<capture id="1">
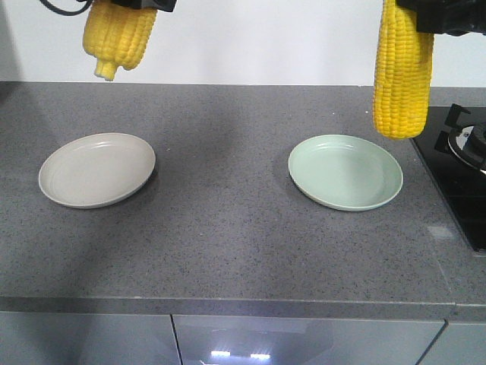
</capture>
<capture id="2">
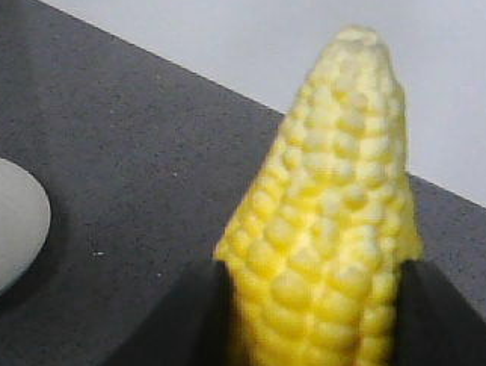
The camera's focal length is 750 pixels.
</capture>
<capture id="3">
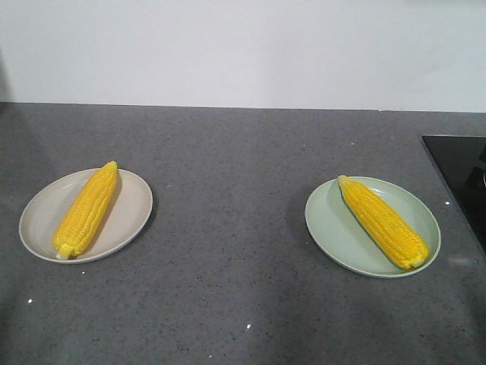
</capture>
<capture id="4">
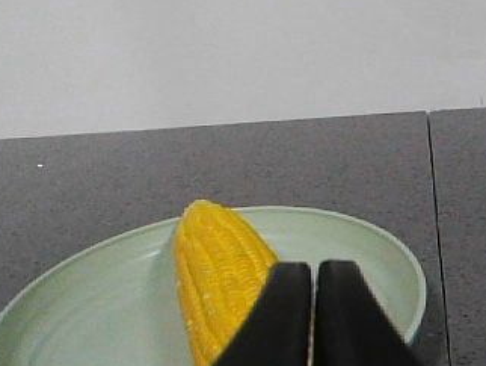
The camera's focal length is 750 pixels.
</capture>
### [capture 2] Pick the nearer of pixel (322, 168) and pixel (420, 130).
Pixel (322, 168).

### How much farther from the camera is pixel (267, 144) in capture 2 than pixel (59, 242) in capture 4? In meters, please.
0.295 metres.

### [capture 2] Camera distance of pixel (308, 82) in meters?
0.113 metres.

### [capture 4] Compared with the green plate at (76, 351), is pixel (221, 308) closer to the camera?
Yes.

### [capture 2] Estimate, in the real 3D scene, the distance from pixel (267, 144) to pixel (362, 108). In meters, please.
0.688 metres.

